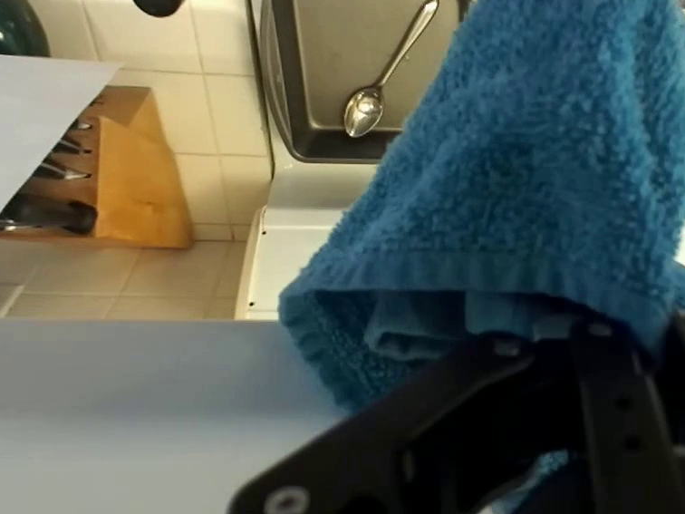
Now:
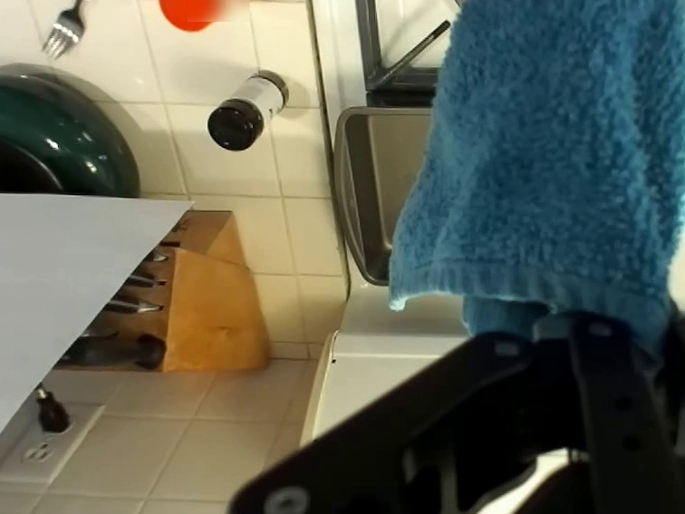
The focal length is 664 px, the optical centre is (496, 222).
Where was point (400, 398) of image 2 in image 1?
on the gripper
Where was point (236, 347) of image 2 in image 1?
[161, 224]
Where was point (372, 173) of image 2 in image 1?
[297, 50]
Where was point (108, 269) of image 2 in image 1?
[44, 122]
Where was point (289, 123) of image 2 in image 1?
out of view
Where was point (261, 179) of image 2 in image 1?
[180, 55]
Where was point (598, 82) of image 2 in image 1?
moved
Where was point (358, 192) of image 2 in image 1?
[284, 67]
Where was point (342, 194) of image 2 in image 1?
[268, 68]
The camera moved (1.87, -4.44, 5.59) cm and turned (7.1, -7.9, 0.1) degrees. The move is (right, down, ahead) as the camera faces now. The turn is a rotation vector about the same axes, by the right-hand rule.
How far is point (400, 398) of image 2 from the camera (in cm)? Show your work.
Same point in image 1: it moves with the camera, so can't triangulate
Depth by eye ≈ 10.6 cm
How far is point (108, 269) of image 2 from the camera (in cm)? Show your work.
Same point in image 1: (44, 122)
Lens distortion: small
With the camera's turn undone = (44, 122) rotated by (-7.1, 7.9, -0.1) degrees = (171, 210)
Shift in x = 171 − 108 = 63 px
Pixels from centre = 171 − 496 = -325 px
Depth = (focal length × move right − pixels from centre × move ahead) ÷ shift = (664 × 1.87 − (-325) × 5.59) ÷ 63 = (1241.68 − (-1816.75)) ÷ 63 = 3058.43 ÷ 63 = 48.5 cm
